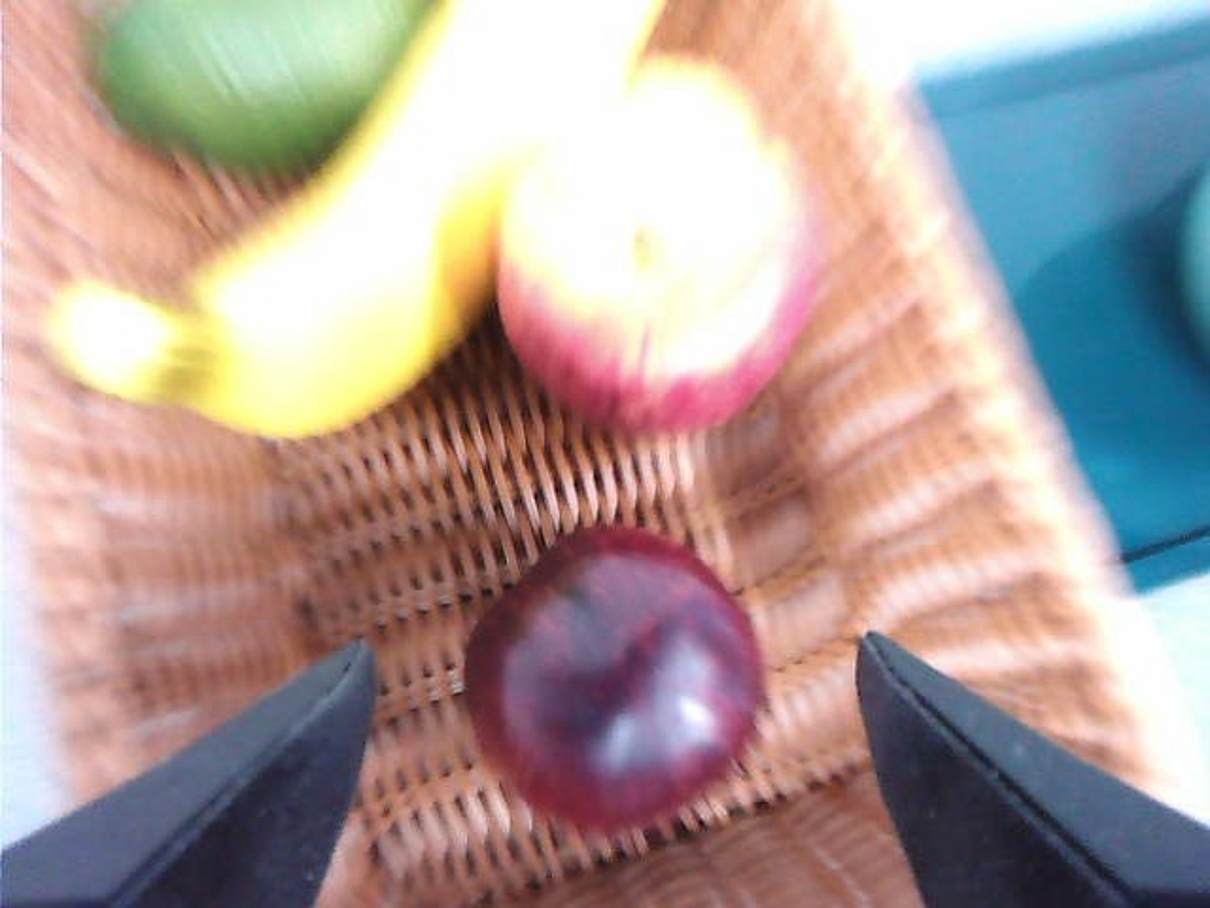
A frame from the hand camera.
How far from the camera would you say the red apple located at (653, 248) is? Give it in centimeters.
around 17.0 centimeters
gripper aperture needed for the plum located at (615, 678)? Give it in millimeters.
around 55 millimeters
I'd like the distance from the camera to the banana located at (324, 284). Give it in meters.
around 0.174 meters
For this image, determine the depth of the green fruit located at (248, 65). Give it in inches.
around 7.6 inches
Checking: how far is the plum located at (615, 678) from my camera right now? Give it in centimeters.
around 15.4 centimeters
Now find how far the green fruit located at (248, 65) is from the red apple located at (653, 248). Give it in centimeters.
around 10.4 centimeters
